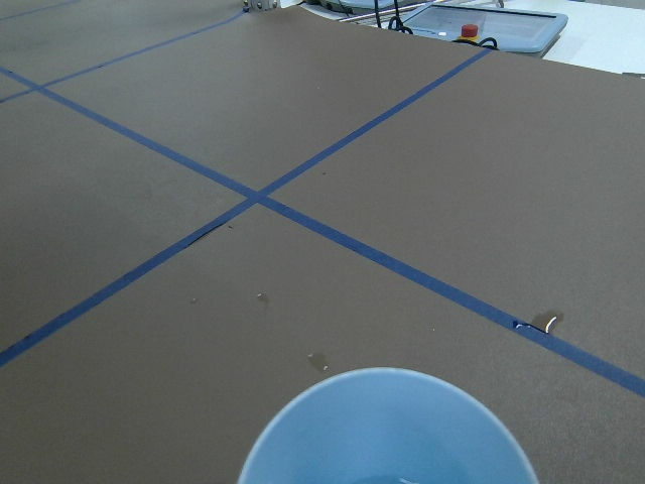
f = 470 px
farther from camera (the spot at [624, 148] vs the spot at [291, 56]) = spot at [291, 56]
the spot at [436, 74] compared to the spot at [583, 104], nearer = spot at [583, 104]
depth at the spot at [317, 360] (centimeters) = 24.7
